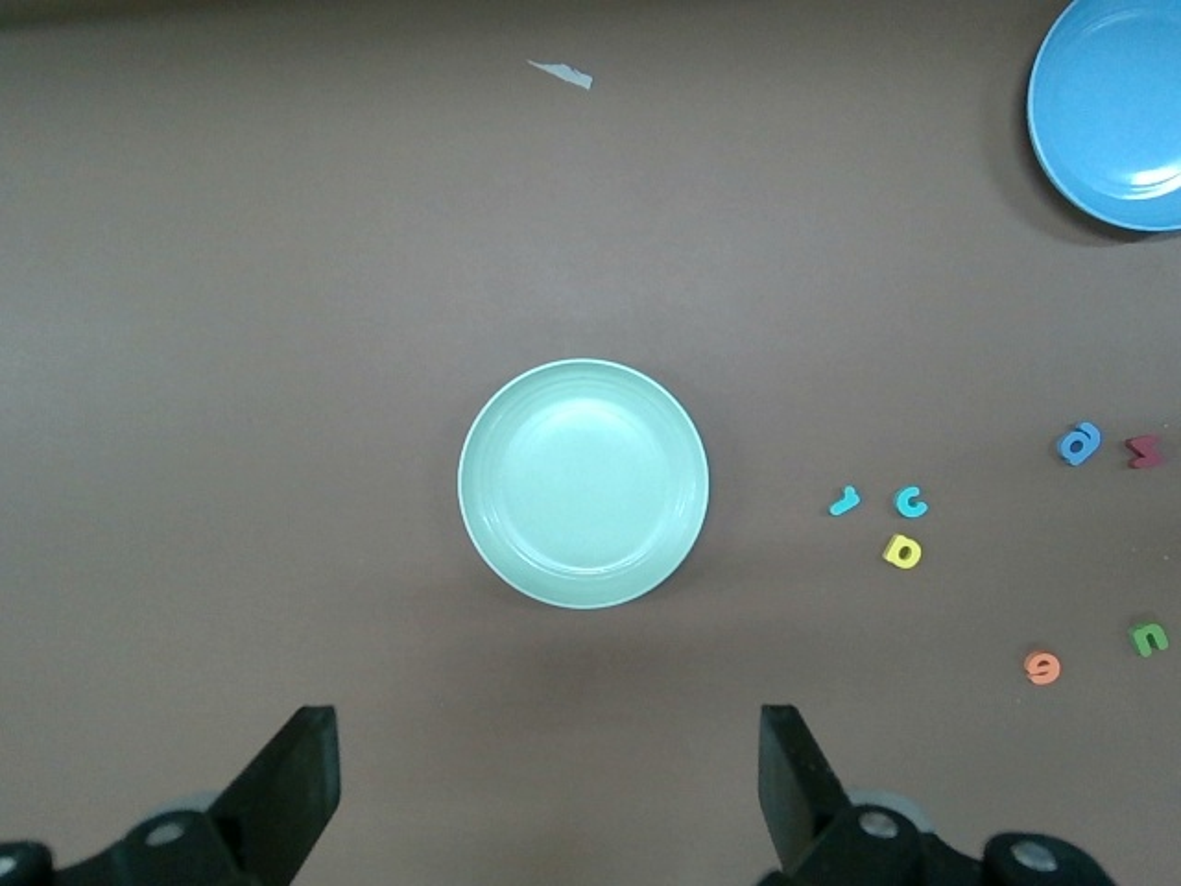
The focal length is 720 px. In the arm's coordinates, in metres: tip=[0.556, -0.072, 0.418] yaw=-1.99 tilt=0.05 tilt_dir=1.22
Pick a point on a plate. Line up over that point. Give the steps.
Plate: pixel (584, 471)
Spot straight below the gripper: (607, 480)
Offset right in the image ≈ -0.019 m
Offset up in the image ≈ 0.008 m
Image right, in the arm's axes = (cos(yaw), sin(yaw)) = (cos(-1.99), sin(-1.99)) = (-0.407, -0.913)
Image up, in the arm's axes = (-sin(yaw), cos(yaw)) = (0.913, -0.407)
Move = offset right · image right + offset up · image up = -0.019 · (-0.407, -0.913) + 0.008 · (0.913, -0.407) = (0.015, 0.014) m
New position = tip + move = (0.556, -0.072) + (0.015, 0.014) = (0.571, -0.058) m
Length of the move = √(0.015² + 0.014²) = 0.021 m
Lined up to begin with (within 0.02 m)? 0.021 ≥ 0.02, so no
